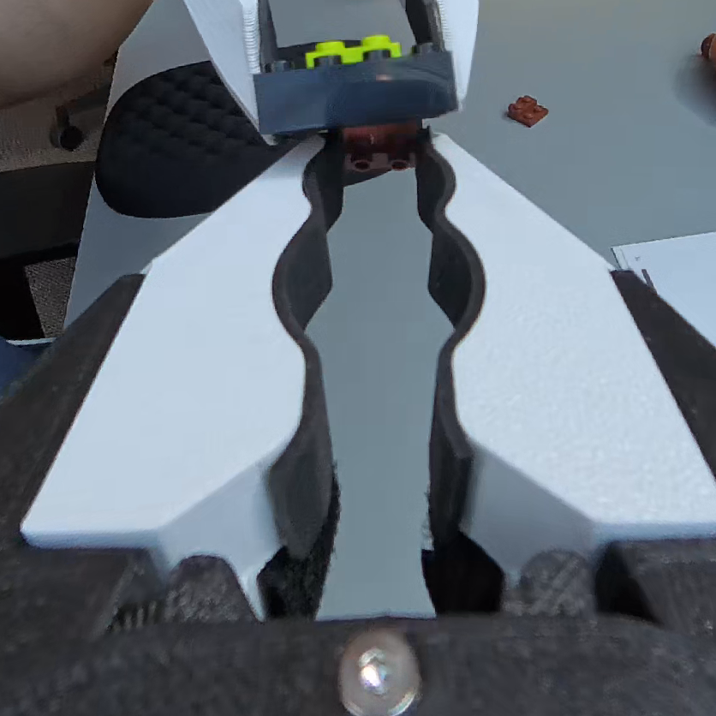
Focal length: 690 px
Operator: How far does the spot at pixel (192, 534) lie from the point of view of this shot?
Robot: 7.1 cm.
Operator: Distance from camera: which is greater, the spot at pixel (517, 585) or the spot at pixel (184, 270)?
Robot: The spot at pixel (184, 270).
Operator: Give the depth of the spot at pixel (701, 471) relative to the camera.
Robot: 7.2 cm.
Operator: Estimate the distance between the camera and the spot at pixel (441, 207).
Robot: 10.6 cm.
